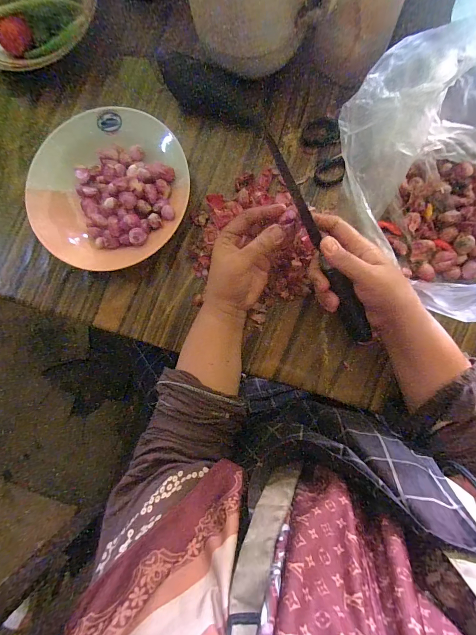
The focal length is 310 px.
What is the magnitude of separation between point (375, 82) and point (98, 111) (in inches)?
12.68

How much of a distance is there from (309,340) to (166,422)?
7.62 inches

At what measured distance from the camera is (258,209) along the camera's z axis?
0.312 meters

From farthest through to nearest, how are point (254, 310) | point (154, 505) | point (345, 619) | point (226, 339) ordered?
point (254, 310), point (226, 339), point (154, 505), point (345, 619)

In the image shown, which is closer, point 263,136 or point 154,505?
point 154,505

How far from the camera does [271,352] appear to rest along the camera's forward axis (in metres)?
0.387

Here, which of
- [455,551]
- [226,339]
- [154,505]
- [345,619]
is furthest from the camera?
[226,339]

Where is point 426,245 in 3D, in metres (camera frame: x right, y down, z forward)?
(0.218, -0.084, 0.356)

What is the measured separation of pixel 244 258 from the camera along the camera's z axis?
1.004 feet

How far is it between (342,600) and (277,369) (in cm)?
23.7

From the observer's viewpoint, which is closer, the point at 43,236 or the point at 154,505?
the point at 154,505

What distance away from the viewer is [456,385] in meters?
0.293

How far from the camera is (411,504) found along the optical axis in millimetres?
219

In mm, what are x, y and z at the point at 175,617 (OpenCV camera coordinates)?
(-36, 171, 176)

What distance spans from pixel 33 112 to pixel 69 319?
0.310 m

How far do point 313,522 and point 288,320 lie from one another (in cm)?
22.3

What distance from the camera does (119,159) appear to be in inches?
15.64

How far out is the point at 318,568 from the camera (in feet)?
0.589

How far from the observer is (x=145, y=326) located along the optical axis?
400mm

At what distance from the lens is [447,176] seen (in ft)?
1.153

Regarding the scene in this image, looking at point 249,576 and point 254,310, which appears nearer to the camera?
point 249,576

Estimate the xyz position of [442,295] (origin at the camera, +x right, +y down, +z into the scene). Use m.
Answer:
(0.189, -0.020, 0.283)

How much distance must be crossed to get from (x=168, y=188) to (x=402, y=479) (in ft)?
1.248
